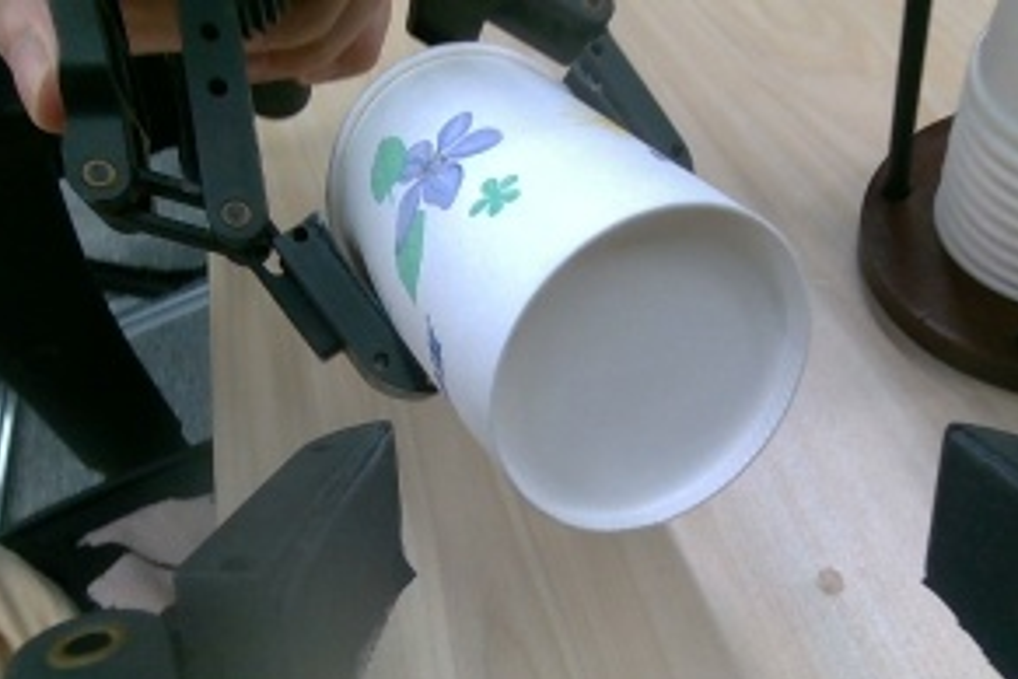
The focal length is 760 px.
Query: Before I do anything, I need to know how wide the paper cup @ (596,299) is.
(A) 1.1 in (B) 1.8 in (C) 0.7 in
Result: (B)
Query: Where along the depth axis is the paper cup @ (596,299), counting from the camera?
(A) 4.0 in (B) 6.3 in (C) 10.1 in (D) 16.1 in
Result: (A)
